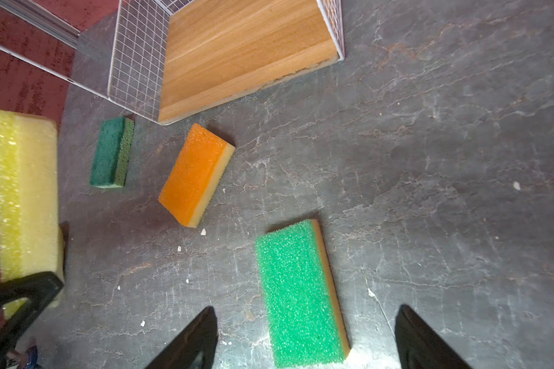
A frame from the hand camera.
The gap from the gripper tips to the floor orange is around 0.251 metres.
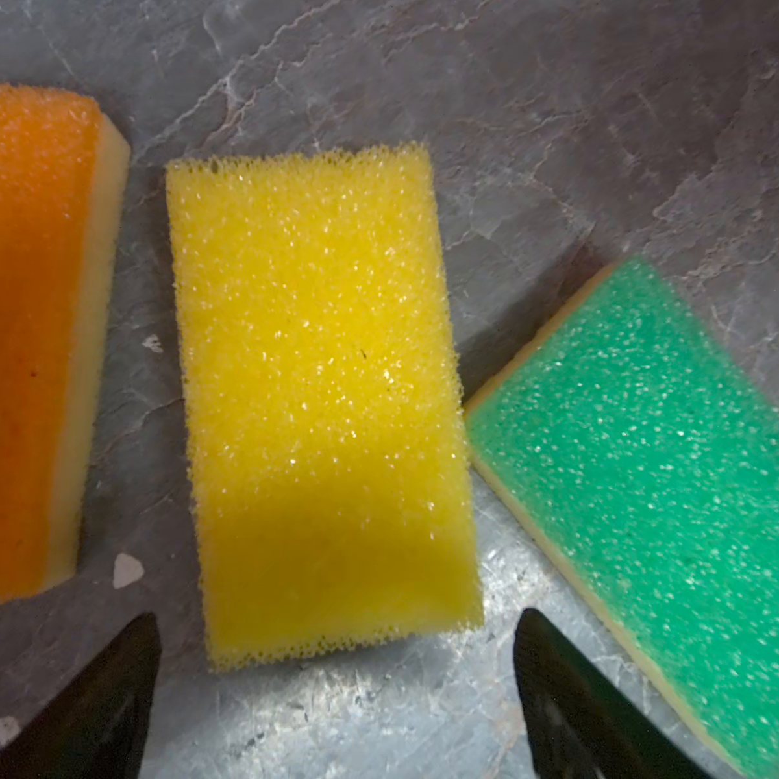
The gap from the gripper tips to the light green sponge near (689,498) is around 0.097 metres.
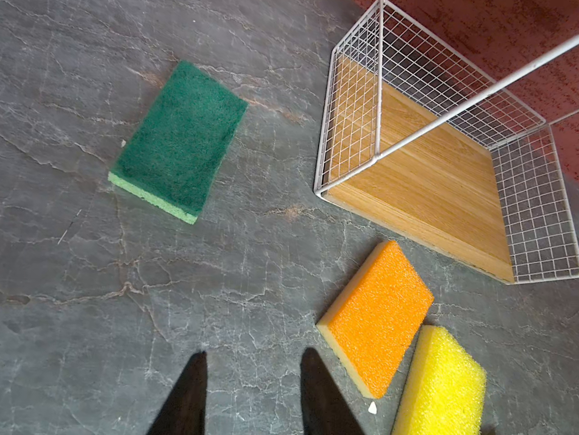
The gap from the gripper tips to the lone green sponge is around 0.180 metres.
